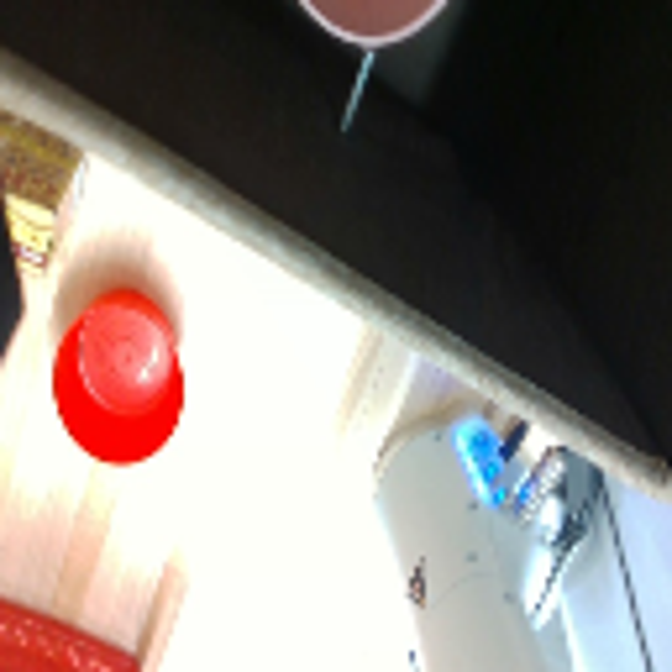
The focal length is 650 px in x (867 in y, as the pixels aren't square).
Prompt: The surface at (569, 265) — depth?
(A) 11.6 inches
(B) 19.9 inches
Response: (A)

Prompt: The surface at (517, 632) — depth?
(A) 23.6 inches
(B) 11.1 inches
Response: (A)

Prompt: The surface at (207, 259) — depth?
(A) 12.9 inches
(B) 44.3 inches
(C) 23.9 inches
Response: (C)

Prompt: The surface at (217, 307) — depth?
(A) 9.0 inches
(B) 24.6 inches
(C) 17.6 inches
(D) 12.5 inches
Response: (B)

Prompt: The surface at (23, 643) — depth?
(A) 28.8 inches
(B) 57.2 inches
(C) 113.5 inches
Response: (A)

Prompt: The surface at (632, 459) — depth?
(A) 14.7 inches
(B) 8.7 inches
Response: (B)

